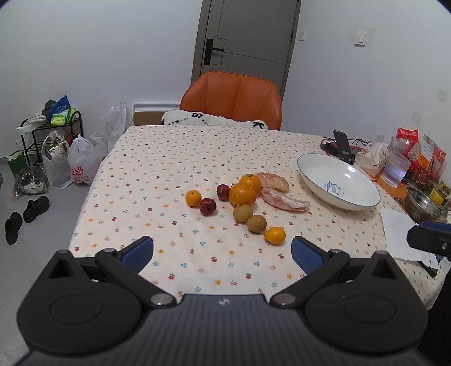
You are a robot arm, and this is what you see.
Measured across, the small orange fruit at (240, 194) comes to 42 millimetres.
Of the white plate at (340, 184) and the brown round fruit at (257, 223), the one sitting further away is the white plate.
The depth of the small orange fruit at (240, 194) is 312 millimetres.
